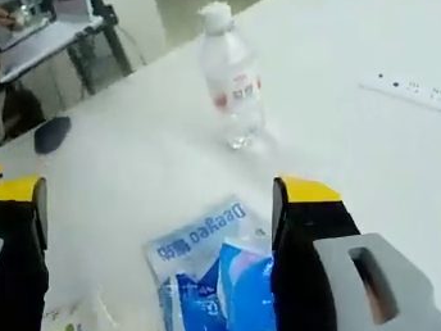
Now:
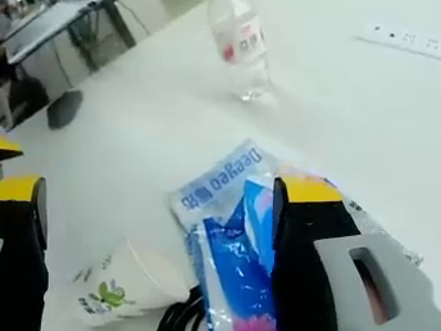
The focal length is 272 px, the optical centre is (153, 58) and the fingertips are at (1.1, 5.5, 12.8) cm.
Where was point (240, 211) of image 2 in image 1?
[215, 270]
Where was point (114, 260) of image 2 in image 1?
[82, 306]
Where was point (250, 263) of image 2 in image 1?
[218, 324]
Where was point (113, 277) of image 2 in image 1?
[80, 322]
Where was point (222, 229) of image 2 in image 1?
[195, 285]
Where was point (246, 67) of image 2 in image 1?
[239, 117]
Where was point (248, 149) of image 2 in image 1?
[231, 205]
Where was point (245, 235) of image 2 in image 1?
[216, 296]
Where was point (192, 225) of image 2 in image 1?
[166, 278]
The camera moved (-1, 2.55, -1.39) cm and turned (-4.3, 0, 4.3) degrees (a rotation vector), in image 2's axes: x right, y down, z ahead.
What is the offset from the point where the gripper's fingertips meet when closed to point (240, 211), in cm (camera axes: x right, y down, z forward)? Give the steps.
Same point in image 1: (215, 270)
Lens distortion: too large to triangulate
Depth ~ 17.6 cm
Right of the camera ~ 6.6 cm
Down from the camera ~ 11.6 cm
Offset = (right, down, depth) - fingertips = (6.6, 11.6, 17.6) - (1.1, 5.5, 12.8) = (5.5, 6.1, 4.8) cm
If I closed now, would that point be between the fingertips? no
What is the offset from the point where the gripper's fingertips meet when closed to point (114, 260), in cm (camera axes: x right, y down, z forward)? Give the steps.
Same point in image 1: (82, 306)
Lens distortion: too large to triangulate
Depth ~ 15.3 cm
Right of the camera ~ -2.8 cm
Down from the camera ~ 14.4 cm
Offset = (right, down, depth) - fingertips = (-2.8, 14.4, 15.3) - (1.1, 5.5, 12.8) = (-3.9, 8.9, 2.5) cm
If I closed now, would that point be between the fingertips? no
